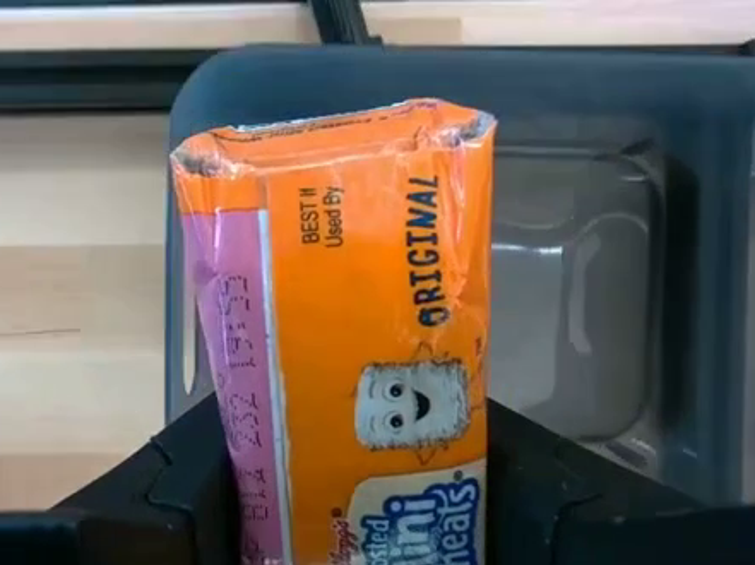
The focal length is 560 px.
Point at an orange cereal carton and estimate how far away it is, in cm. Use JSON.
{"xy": [336, 204], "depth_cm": 6.4}
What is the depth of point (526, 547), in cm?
6.6
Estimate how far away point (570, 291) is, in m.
0.236
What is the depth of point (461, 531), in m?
0.071
